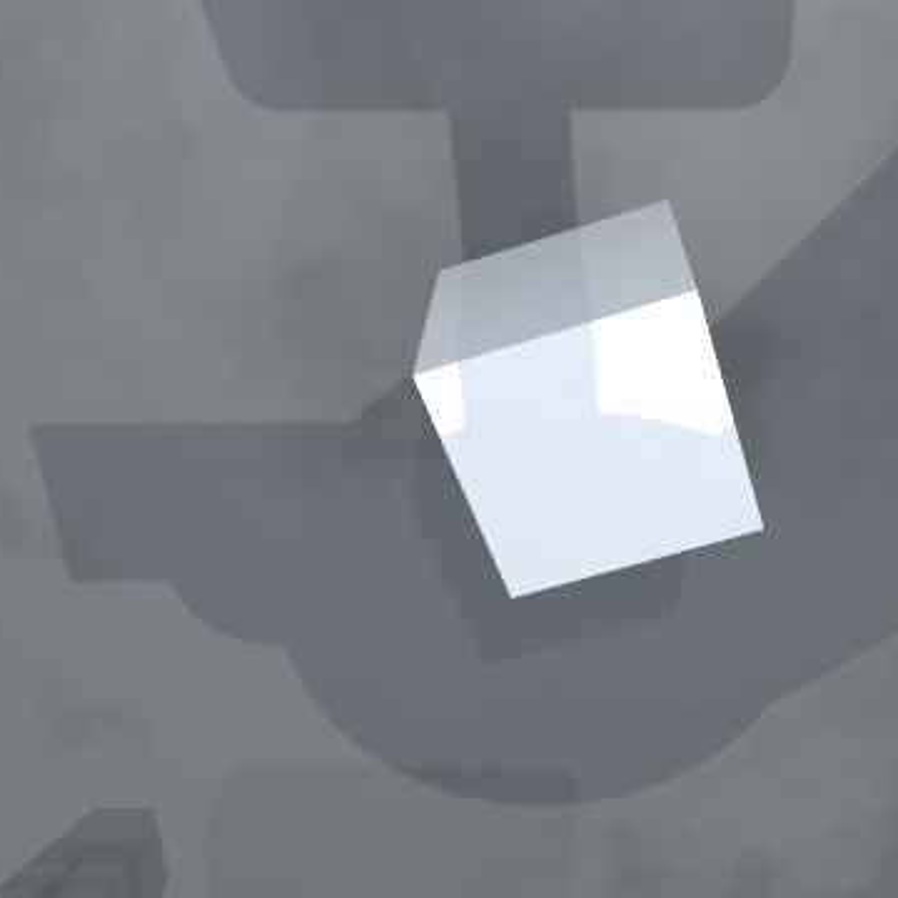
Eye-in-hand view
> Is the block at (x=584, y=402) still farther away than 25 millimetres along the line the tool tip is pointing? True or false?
true
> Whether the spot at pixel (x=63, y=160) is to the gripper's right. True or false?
false
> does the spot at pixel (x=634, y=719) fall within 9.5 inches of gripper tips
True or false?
true
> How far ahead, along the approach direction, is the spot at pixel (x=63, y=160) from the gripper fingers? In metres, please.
~0.089 metres
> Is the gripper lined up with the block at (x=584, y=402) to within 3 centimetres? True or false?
true
